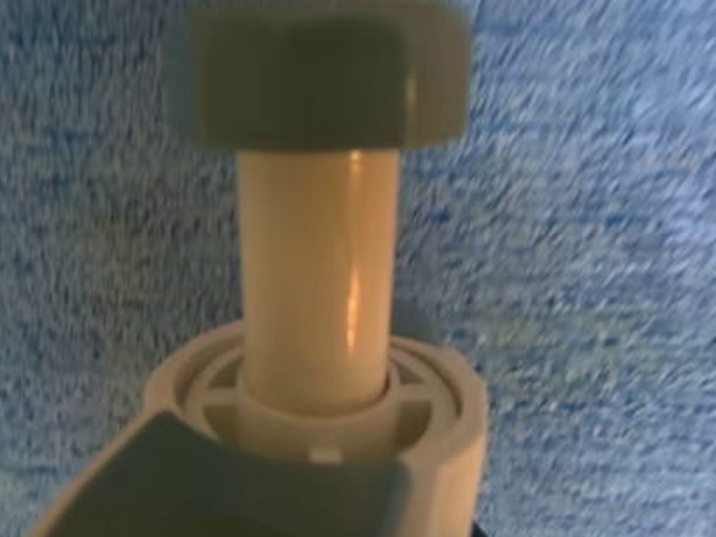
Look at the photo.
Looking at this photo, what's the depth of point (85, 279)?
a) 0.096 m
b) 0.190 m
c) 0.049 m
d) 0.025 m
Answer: a)
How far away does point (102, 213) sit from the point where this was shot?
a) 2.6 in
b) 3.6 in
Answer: b)
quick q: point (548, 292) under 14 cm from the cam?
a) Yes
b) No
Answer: a)
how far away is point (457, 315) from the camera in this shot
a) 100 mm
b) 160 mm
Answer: a)
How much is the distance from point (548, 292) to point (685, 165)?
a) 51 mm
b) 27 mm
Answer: b)
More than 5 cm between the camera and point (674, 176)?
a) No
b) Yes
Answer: b)
